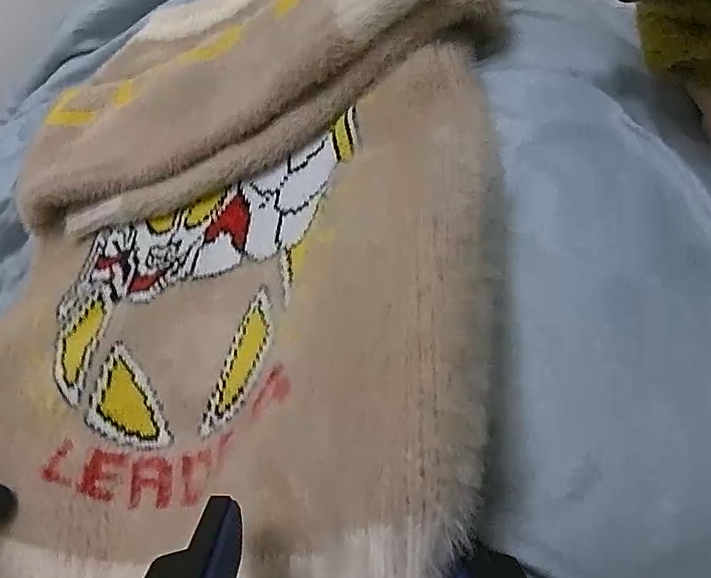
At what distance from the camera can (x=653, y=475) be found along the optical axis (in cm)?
11.2

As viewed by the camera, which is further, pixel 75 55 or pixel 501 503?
pixel 75 55

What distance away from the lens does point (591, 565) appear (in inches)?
4.04

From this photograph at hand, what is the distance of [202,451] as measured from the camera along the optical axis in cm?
17.1

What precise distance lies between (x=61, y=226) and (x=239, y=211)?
155 mm

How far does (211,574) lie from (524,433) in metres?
0.081

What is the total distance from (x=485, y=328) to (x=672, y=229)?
0.078 metres

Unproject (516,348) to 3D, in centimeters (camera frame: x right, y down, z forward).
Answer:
(4.3, 1.5, 13.5)

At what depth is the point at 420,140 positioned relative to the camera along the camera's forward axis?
0.185m

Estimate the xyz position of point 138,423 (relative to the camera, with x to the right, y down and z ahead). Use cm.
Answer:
(-8.8, 5.2, 19.3)

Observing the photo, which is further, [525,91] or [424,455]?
[525,91]

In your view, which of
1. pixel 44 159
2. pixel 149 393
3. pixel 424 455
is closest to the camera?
pixel 424 455

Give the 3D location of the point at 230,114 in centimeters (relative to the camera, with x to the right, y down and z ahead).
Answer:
(-6.0, -8.7, 24.2)

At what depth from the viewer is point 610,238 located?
14.9 centimetres

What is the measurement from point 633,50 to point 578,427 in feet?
0.603

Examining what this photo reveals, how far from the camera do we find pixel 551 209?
0.157 m

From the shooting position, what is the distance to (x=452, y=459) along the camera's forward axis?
0.364ft

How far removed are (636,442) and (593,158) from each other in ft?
0.320

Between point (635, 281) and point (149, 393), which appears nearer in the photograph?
point (635, 281)

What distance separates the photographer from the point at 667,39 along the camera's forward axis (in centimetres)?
16.7

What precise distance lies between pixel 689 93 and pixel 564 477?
191 mm

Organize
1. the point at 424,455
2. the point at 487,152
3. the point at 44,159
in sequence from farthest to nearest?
the point at 44,159
the point at 487,152
the point at 424,455

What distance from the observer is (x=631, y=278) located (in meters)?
0.141
